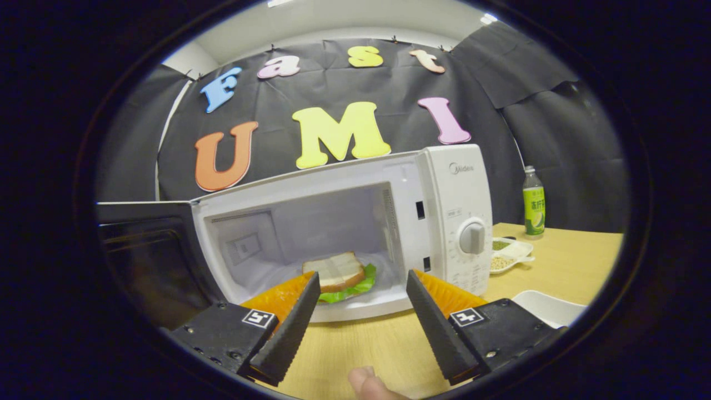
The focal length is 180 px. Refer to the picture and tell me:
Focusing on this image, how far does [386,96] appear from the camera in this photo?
0.633 meters

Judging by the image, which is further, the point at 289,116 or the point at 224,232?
the point at 289,116

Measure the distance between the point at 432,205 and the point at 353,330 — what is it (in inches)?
9.40

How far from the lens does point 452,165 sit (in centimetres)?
17.2

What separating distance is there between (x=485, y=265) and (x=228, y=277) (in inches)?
15.97

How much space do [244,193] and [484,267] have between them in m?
0.339

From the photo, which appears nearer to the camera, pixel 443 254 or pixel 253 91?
pixel 443 254

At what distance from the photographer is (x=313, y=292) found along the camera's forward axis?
12.2 cm

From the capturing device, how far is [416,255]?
0.206 metres

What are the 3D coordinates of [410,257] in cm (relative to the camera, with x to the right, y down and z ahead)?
(6.5, 7.8, 20.5)

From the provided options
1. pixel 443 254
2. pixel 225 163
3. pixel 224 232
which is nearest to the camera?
pixel 443 254

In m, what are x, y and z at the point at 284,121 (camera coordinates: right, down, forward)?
(-0.292, -0.365, 0.589)

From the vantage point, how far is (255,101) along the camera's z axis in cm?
58.1

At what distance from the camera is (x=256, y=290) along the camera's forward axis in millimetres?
266

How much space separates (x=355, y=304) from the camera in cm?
22.3

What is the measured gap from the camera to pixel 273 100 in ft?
1.934

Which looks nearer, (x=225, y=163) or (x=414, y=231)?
(x=414, y=231)

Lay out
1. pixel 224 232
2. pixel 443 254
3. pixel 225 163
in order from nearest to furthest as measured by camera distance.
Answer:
pixel 443 254 → pixel 224 232 → pixel 225 163

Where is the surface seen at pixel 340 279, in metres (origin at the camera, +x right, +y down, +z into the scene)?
(-0.025, 0.126, 0.235)

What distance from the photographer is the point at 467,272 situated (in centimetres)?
18.6

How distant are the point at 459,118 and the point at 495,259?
0.697m

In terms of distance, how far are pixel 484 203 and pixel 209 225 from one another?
390mm

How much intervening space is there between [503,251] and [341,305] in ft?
1.265
